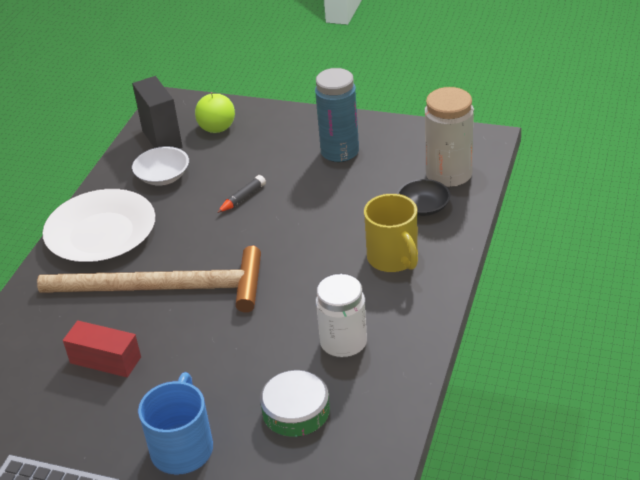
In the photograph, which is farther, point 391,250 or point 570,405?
point 570,405

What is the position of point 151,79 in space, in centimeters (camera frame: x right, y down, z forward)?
(-27.8, -26.5, 184.0)

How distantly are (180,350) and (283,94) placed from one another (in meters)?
1.787

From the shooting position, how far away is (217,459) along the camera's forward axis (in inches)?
53.24

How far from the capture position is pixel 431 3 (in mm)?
3526

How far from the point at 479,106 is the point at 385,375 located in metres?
1.760

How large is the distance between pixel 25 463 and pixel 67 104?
203.5cm

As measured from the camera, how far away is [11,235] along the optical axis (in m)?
2.793

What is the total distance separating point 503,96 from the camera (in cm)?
310.1

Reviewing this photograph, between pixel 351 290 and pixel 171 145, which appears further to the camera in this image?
pixel 171 145

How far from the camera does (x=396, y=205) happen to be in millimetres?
1594

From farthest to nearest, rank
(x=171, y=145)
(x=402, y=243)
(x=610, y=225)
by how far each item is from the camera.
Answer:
(x=610, y=225) → (x=171, y=145) → (x=402, y=243)

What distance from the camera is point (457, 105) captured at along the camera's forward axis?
5.372 ft

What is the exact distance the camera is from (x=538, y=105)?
305.5 cm

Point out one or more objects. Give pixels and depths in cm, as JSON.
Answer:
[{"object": "block", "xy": [102, 348], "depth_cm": 144.9}, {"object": "mug", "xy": [391, 240], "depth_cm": 154.6}]

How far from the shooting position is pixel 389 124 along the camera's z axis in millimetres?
1861

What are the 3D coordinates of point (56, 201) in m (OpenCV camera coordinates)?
(-0.683, -0.100, 2.886)

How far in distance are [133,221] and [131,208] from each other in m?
0.027
